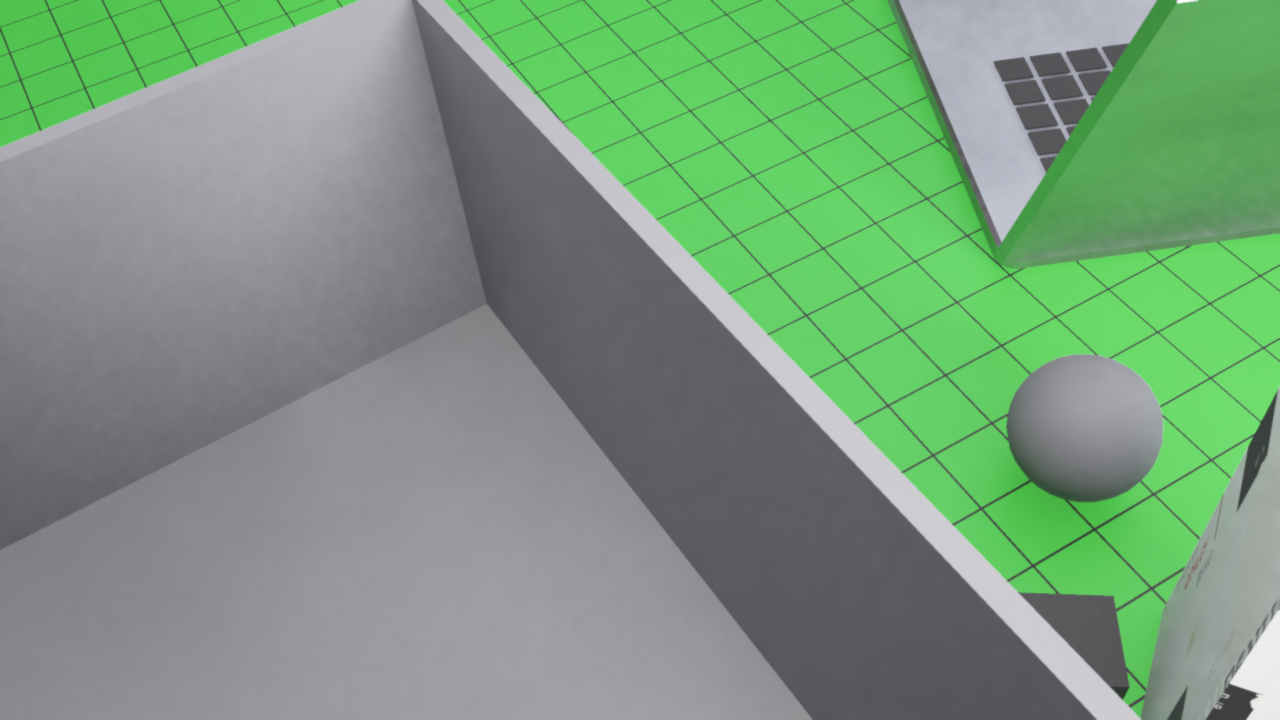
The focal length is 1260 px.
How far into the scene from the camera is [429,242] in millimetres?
533

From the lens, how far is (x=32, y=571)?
0.503 metres

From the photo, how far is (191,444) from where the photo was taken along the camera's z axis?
532 millimetres

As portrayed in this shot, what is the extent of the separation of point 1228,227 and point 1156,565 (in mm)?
175

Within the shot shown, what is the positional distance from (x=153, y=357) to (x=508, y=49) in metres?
0.298

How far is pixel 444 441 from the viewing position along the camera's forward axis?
0.530 meters

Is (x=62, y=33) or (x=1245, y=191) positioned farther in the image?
(x=62, y=33)

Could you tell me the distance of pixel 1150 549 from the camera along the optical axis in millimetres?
477

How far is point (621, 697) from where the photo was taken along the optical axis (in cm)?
45.2

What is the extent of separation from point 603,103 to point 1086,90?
9.70 inches

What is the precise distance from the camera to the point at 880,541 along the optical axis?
0.317 m

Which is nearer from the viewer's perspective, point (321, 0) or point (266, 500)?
point (266, 500)

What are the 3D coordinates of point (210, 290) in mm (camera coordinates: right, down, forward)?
(-166, -27, 486)

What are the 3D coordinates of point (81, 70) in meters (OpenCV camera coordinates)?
(-0.321, -0.166, 0.721)

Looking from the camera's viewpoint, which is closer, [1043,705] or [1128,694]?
[1043,705]

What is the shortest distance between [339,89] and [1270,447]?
329mm

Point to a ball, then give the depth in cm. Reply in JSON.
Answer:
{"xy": [1085, 428], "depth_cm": 45.4}

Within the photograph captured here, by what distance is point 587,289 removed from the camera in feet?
1.418
